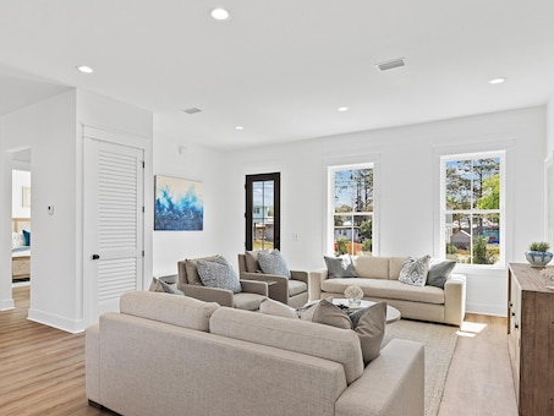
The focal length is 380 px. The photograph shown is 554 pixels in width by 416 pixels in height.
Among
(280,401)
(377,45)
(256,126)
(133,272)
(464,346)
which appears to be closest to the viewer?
(280,401)

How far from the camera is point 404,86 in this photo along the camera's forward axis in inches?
163

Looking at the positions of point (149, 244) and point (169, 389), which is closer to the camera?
point (169, 389)

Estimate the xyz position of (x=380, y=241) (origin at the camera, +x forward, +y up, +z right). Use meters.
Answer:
(5.89, -0.53, 1.60)

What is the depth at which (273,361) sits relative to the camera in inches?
64.6

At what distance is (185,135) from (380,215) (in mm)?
3446

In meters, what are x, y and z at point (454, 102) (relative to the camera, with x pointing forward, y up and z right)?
(4.68, 1.26, 2.12)

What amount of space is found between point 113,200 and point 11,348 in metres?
1.87

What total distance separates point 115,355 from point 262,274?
281 centimetres

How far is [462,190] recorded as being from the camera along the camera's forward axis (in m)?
5.45

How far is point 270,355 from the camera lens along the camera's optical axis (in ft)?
5.45

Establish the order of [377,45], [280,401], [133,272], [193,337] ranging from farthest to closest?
[133,272] > [377,45] > [193,337] > [280,401]

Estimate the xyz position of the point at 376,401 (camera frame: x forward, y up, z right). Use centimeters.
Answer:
(144, -75, 38)

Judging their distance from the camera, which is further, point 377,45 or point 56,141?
point 56,141

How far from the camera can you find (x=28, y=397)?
8.37 ft

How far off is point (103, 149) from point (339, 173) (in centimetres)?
374

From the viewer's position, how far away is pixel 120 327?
224cm

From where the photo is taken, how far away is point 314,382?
1521 mm

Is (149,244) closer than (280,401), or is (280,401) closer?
(280,401)

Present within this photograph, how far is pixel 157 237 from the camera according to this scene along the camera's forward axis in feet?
20.0

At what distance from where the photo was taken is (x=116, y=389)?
7.36 feet

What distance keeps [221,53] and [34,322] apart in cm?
389

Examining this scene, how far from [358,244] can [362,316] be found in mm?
4444
